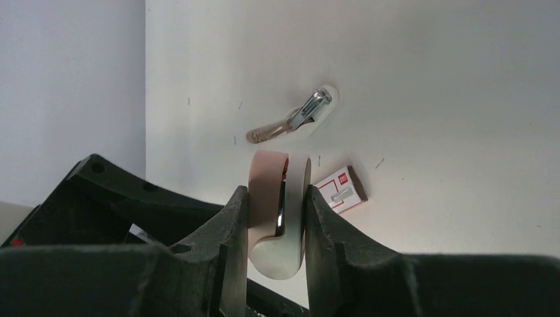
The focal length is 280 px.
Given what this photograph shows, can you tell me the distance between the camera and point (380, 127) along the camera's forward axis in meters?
0.266

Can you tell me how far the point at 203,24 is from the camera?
492 millimetres

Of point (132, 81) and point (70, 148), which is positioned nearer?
point (70, 148)

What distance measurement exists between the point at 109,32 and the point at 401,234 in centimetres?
78.1

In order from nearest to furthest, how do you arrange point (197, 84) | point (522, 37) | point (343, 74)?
point (522, 37)
point (343, 74)
point (197, 84)

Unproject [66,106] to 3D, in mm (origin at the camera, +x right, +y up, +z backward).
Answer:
(-488, 118, -633)

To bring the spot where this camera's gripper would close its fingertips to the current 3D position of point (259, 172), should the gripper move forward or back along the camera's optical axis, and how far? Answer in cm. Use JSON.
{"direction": "back", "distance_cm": 2.3}

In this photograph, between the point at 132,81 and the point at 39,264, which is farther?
the point at 132,81

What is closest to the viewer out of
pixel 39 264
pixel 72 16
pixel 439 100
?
pixel 39 264

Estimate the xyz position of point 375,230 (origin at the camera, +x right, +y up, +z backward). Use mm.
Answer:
(89, -68, -271)

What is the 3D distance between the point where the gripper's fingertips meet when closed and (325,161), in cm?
17.0

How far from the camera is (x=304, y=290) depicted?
33.8 centimetres

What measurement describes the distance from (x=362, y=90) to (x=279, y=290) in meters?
0.267

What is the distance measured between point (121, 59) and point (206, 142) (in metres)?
0.413

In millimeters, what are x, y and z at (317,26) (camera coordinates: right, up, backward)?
(39, 148, -316)

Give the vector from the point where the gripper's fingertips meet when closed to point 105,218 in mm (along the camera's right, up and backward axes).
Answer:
(-110, -20, -28)

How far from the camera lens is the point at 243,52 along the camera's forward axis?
0.413 m

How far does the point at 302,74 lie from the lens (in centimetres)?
33.3

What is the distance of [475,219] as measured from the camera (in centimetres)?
21.3

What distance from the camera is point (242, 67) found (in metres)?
0.415

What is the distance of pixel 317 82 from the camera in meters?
0.317

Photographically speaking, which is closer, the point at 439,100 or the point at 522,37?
the point at 522,37

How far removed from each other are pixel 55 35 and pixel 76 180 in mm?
647

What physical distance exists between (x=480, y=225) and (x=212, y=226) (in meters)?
0.211

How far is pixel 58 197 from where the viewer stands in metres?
0.163

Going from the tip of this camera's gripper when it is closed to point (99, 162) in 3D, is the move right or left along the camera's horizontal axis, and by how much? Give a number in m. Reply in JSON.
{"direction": "left", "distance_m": 0.115}

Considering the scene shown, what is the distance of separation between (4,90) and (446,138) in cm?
77.5
